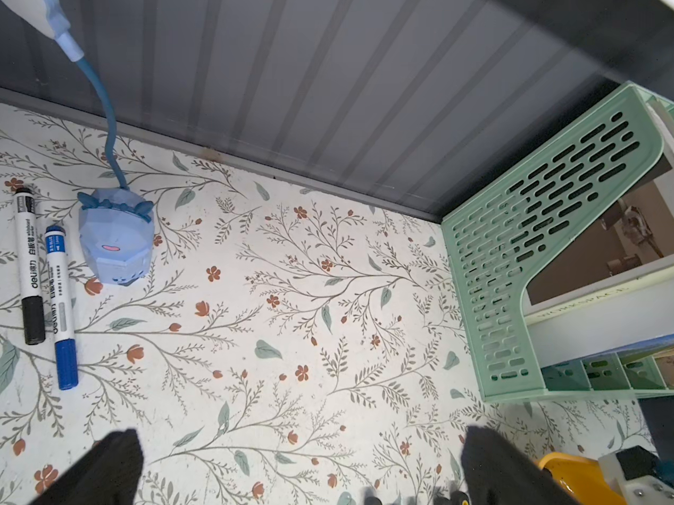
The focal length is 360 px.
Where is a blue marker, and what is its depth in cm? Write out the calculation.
Pixel: (54, 235)
Edges: (53, 225), (69, 388)
Apparent size = √((69 − 53)² + (388 − 225)²) = 164 px
Physical size ≈ 14.0 cm
Depth = focal length × physical size ÷ apparent size = 360 × 14.0 ÷ 164 = 30.7 cm
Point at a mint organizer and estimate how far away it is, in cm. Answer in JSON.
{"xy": [522, 219], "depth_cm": 44.0}
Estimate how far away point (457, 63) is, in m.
0.37
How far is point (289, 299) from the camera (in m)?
0.42
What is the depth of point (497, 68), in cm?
37.2
